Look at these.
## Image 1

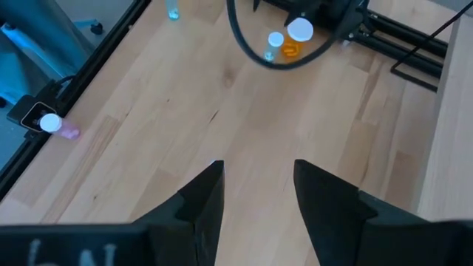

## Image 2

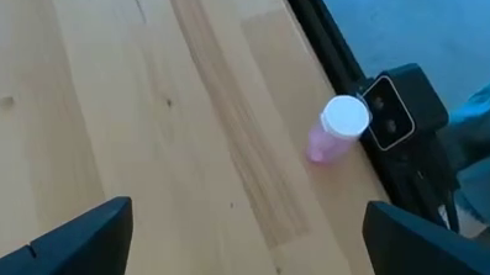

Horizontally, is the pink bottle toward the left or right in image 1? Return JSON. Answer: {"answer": "left"}
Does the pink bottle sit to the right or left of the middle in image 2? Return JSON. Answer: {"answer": "right"}
